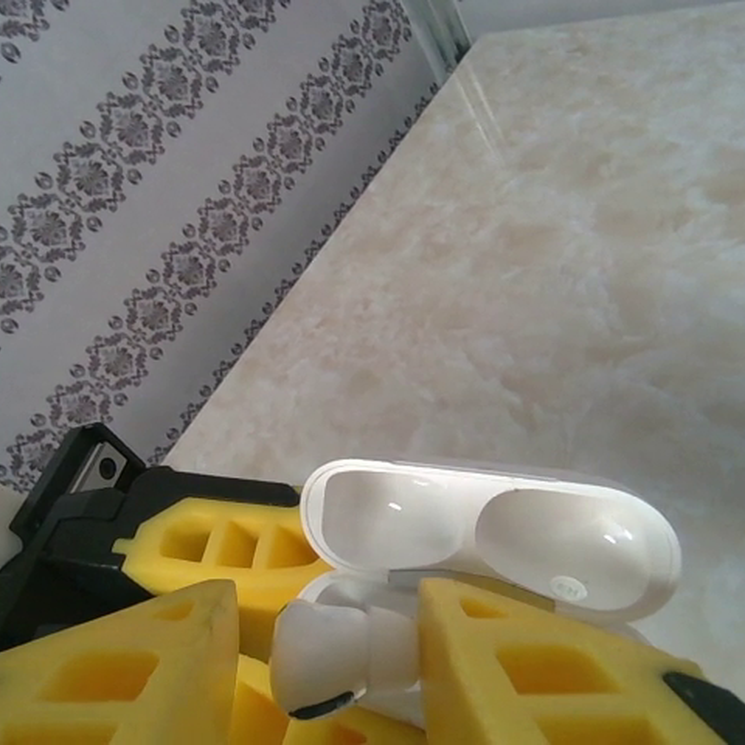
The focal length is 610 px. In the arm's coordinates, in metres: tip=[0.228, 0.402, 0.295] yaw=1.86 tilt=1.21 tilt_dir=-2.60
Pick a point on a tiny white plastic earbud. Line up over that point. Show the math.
Tiny white plastic earbud: pixel (336, 652)
Going straight down, the gripper lands at: (328, 609)
Gap right in the image ≈ 0.003 m
Gap up in the image ≈ -0.007 m
Image right, in the arm's axes = (cos(yaw), sin(yaw)) = (cos(1.86), sin(1.86)) = (-0.285, 0.958)
Image up, in the arm's axes = (-sin(yaw), cos(yaw)) = (-0.958, -0.285)
Move = gap right × image right + gap up × image up = 0.003 × (-0.285, 0.958) + (-0.007) × (-0.958, -0.285) = (0.006, 0.005) m
Target = tip + move = (0.228, 0.402) + (0.006, 0.005) = (0.234, 0.407) m
Distance to move = √(0.006² + 0.005²) = 0.008 m
Lined up to begin with (within 0.02 m)? 0.008 < 0.02, so yes
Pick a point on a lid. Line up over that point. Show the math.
Lid: pixel (575, 539)
Going straight down, the gripper lands at: (328, 609)
Gap right in the image ≈ 0.035 m
Gap up in the image ≈ 0.009 m
Image right, in the arm's axes = (cos(yaw), sin(yaw)) = (cos(1.86), sin(1.86)) = (-0.285, 0.958)
Image up, in the arm's axes = (-sin(yaw), cos(yaw)) = (-0.958, -0.285)
Move = gap right × image right + gap up × image up = 0.035 × (-0.285, 0.958) + 0.009 × (-0.958, -0.285) = (-0.019, 0.031) m
Target = tip + move = (0.228, 0.402) + (-0.019, 0.031) = (0.209, 0.433) m
Distance to move = √((-0.019)² + 0.031²) = 0.036 m
Lined up to begin with (within 0.02 m)? 0.036 ≥ 0.02, so no
